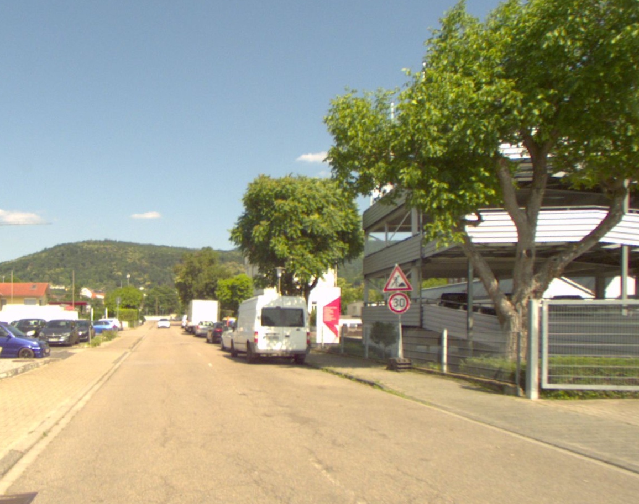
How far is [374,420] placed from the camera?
8738mm

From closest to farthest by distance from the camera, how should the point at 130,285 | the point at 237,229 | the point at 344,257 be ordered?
1. the point at 237,229
2. the point at 344,257
3. the point at 130,285

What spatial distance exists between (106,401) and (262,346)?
25.5 ft

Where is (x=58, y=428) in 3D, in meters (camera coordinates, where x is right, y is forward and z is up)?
(-3.95, 6.77, -2.68)

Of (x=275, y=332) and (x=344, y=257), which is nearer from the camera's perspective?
(x=275, y=332)

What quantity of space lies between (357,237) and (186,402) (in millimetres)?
28529

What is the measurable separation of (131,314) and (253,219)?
39.0 m

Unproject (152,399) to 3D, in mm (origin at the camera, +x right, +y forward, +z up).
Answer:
(-3402, 9758, -3033)

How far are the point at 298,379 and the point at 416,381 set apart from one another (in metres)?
2.91

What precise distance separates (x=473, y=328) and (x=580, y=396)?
1005cm

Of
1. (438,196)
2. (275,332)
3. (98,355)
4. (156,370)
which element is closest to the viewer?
(438,196)

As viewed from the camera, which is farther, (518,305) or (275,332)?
(275,332)

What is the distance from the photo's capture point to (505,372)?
12576 mm

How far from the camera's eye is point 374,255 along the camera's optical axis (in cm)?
3386

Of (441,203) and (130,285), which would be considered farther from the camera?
(130,285)

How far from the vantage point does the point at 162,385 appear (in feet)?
39.4

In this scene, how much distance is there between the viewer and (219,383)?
1226 centimetres

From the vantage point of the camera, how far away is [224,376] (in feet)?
45.5

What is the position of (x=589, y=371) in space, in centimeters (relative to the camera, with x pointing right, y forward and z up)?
(486, 1136, -238)

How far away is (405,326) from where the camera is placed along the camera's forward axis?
27895 millimetres

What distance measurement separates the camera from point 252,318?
17410 millimetres

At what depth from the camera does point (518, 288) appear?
15549 millimetres

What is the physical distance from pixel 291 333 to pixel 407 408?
7351mm
